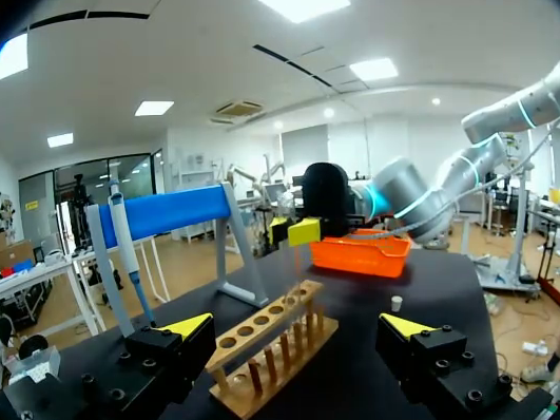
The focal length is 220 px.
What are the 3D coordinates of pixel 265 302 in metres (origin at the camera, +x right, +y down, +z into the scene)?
(-0.034, 0.200, 0.458)

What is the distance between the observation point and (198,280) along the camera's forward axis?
2469mm

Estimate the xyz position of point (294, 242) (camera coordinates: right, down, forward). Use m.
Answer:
(0.016, 0.035, 0.240)

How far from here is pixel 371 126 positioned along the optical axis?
188.63 inches

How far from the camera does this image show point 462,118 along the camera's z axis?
135.05 inches

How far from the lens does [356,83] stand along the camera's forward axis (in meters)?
3.18

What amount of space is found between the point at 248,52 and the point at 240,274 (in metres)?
2.59

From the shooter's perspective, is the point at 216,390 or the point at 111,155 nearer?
the point at 216,390

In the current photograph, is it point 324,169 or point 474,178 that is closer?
point 324,169

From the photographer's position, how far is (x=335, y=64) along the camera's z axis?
2.56m

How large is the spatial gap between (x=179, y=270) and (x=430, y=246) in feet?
10.29

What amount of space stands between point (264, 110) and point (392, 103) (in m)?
2.67

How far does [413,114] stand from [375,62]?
2.53 metres

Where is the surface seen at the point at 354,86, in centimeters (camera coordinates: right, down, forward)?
(121.9, -215.8, 326.4)

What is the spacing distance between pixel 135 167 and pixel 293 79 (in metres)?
4.46

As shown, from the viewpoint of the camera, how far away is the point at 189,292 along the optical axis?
0.54 metres

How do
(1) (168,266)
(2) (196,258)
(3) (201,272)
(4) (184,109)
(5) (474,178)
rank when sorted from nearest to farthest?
(5) (474,178)
(3) (201,272)
(1) (168,266)
(2) (196,258)
(4) (184,109)

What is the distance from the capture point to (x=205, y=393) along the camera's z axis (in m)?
0.22

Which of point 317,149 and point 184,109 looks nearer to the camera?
point 184,109

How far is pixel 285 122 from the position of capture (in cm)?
542.3

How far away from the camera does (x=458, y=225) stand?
11.823ft

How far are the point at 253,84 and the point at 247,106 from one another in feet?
2.83

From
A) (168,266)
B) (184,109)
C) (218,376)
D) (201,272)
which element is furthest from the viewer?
(184,109)
